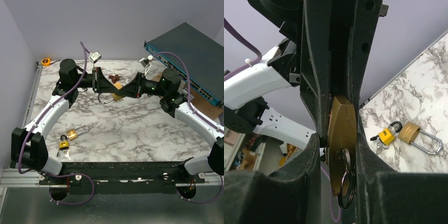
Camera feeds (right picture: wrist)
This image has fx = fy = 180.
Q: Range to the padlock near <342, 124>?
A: 11.9 centimeters
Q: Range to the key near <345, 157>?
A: 12.1 centimeters
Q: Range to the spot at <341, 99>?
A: 13.3 centimeters
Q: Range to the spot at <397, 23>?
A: 61.5 centimeters
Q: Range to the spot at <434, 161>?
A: 41.1 centimeters
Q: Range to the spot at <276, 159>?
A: 293.7 centimeters
